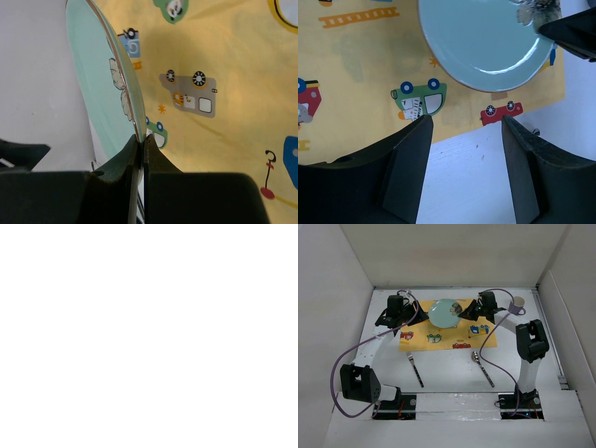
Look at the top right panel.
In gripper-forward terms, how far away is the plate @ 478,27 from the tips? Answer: Approximately 5 in.
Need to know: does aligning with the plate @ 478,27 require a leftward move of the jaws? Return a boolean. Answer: False
